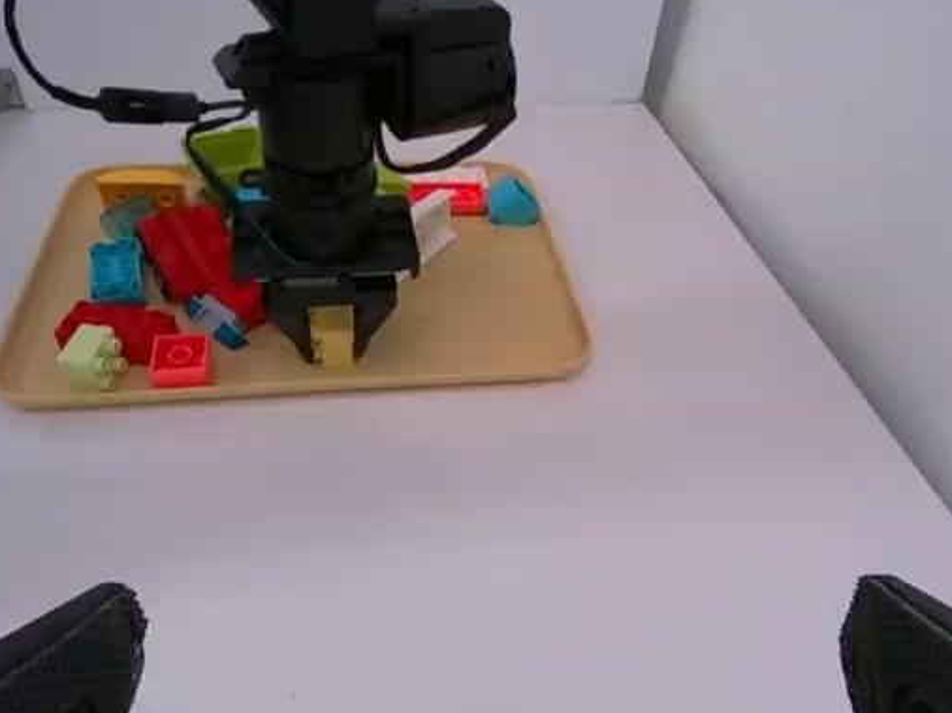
1. For a narrow frame that holds only half the photo, left or right, which half should go in so the green block seen at (91, 365) is excluded?
right
2. If a crop mistakenly cut the blue block seen at (117, 266) out of the photo, which half was kept, right or left?
right
